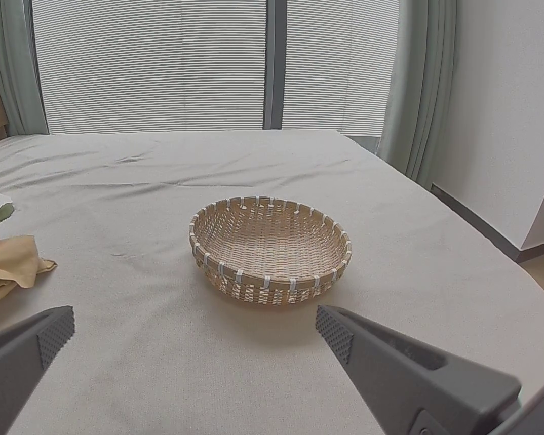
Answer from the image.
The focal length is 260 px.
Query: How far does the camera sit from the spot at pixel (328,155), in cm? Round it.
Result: 109 cm
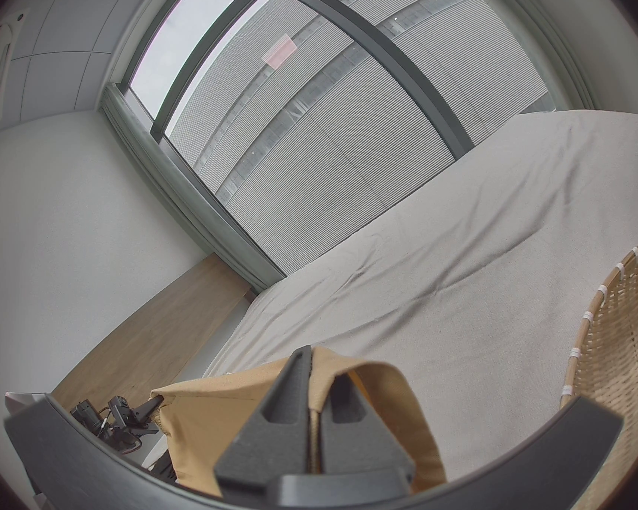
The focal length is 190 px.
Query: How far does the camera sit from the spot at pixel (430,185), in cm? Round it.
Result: 75 cm
